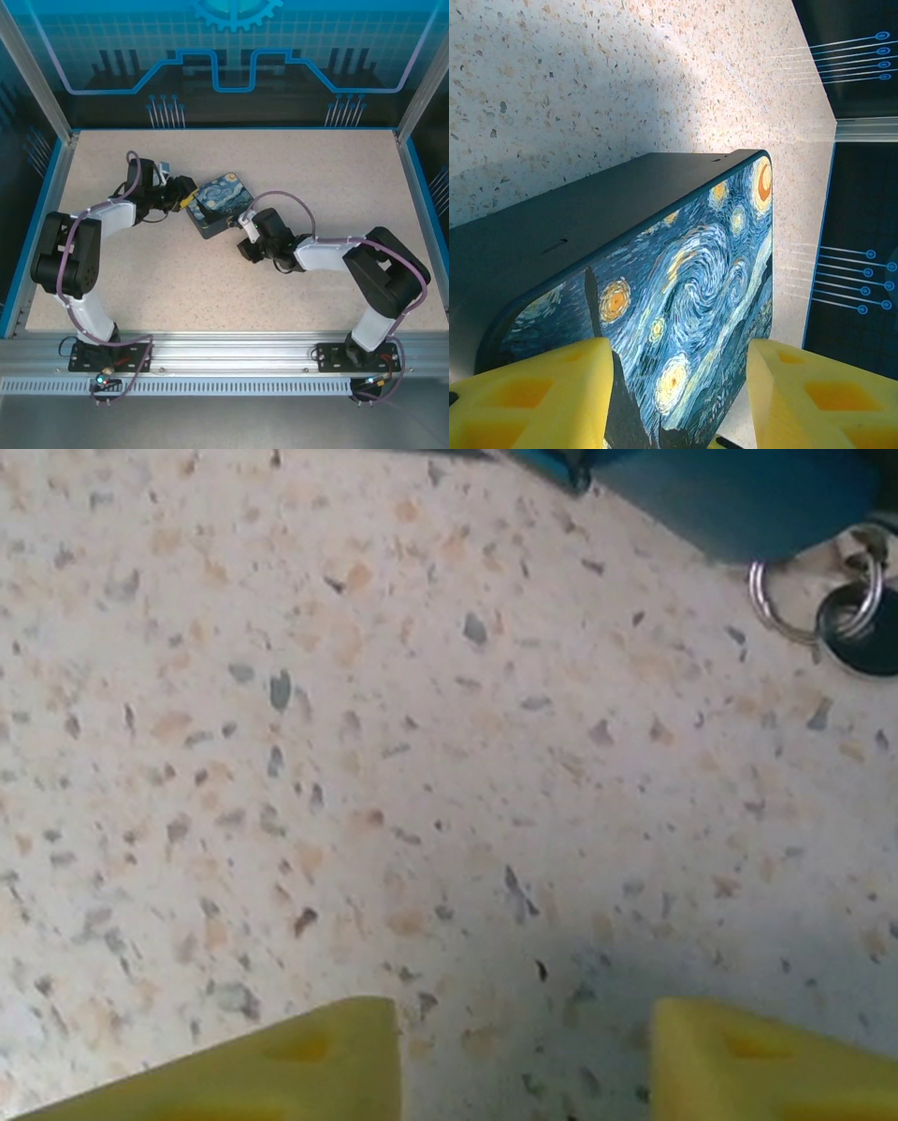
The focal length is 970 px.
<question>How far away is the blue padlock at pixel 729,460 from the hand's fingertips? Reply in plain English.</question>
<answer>From the end effector fingertips to the blue padlock at pixel 729,460 it is 63 mm.</answer>
